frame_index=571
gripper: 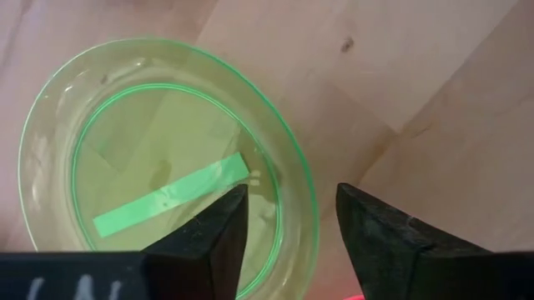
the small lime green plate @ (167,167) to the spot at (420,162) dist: 111 millimetres.
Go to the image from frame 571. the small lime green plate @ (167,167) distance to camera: 131 millimetres.
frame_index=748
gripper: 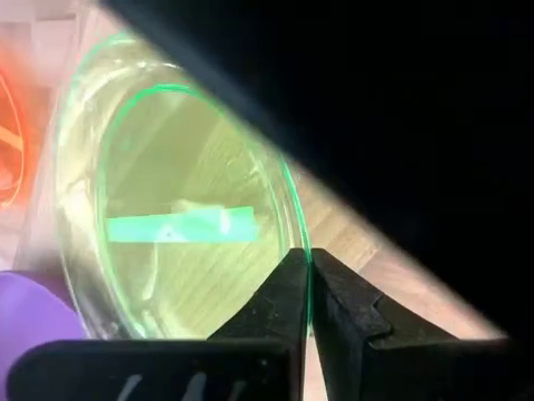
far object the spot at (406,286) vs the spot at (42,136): The spot at (42,136).
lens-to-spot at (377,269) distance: 193 millimetres.
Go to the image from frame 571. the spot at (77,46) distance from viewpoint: 132 millimetres.
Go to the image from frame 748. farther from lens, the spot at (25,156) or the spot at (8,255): The spot at (8,255).
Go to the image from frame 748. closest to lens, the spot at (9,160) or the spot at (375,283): The spot at (375,283).
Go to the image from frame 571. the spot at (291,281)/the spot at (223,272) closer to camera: The spot at (223,272).
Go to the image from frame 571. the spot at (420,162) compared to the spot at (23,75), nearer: The spot at (420,162).
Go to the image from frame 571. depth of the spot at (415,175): 106 millimetres.
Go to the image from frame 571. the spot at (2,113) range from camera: 150 millimetres.
